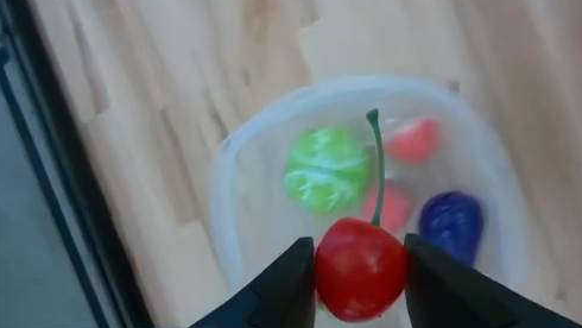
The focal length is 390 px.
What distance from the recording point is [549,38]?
0.645 feet

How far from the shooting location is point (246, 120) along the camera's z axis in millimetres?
286

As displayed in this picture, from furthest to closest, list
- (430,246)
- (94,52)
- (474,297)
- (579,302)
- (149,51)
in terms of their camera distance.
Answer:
(94,52), (149,51), (579,302), (430,246), (474,297)

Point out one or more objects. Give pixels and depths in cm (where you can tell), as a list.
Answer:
- small round clear plastic container [259,164]
- green stem [379,174]: 22.6 cm

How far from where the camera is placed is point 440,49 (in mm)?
222

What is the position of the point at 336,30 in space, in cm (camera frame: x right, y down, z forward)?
(3.0, -8.5, 24.9)

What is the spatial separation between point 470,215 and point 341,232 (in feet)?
0.411

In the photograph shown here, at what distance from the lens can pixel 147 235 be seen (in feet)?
1.123

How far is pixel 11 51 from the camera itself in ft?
1.206

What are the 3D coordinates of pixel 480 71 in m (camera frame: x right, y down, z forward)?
(0.108, -0.052, 0.213)

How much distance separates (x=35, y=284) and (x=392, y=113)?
7.458 ft

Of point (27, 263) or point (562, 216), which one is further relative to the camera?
point (27, 263)

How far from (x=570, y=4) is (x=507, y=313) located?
0.203 m

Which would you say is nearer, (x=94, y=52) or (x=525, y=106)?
(x=525, y=106)

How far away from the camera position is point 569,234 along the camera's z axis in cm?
20.0

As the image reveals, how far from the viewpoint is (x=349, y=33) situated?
24.6cm

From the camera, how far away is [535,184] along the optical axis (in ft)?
0.674

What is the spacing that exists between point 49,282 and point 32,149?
0.637 metres
